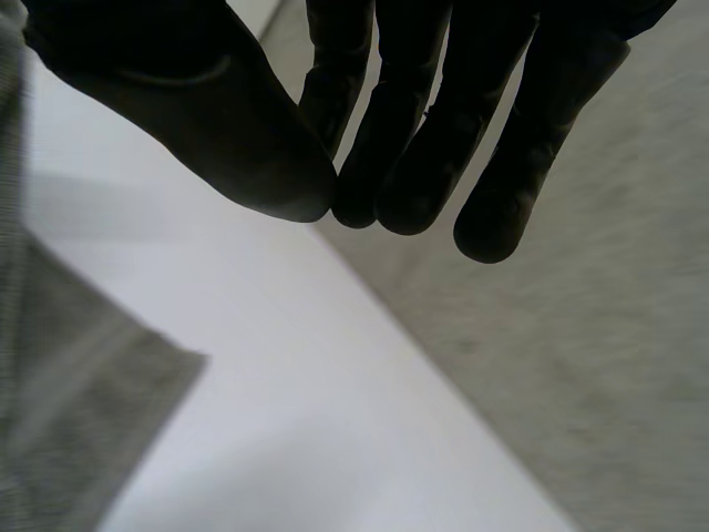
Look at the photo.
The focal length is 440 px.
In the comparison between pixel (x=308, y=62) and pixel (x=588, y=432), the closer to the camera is pixel (x=588, y=432).
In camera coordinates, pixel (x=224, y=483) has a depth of 0.36 m.
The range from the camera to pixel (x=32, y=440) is 0.32 m.
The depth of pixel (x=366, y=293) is 0.82 m.
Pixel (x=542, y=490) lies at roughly 0.67 m from the camera.
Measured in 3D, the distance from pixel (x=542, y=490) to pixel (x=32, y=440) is 0.67 m.
